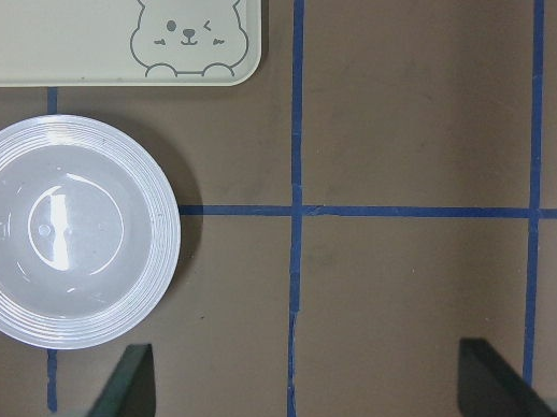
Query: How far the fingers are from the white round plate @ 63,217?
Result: about 40 centimeters
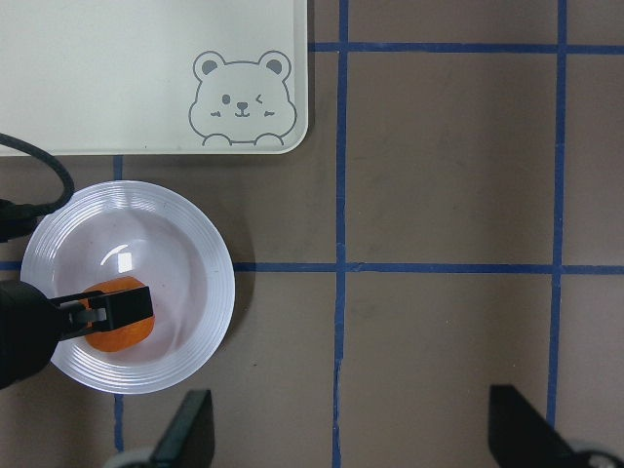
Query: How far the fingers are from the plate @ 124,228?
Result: about 39 centimeters
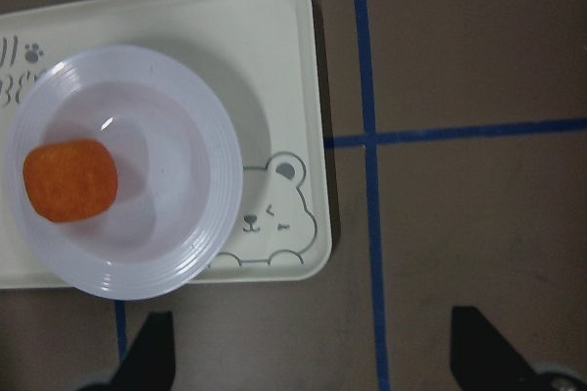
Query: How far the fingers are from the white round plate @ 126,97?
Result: about 31 centimeters
